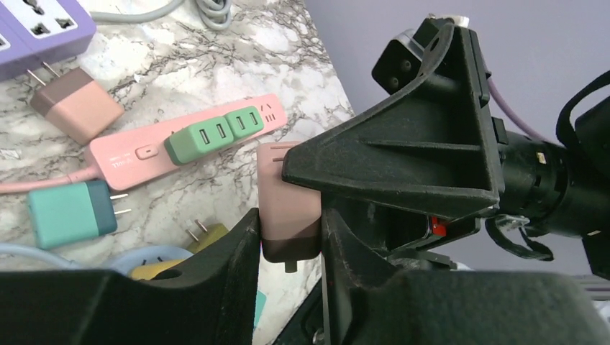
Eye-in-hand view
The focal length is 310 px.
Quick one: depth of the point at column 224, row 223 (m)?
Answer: approximately 0.335 meters
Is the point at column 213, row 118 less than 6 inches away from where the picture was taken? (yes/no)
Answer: no
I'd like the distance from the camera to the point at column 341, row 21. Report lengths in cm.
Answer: approximately 59.6 centimeters
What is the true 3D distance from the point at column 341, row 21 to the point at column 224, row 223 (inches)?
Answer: approximately 18.2 inches
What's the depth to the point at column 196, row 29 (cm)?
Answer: approximately 36.8 centimeters
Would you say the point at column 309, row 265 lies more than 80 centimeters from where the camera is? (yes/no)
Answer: no
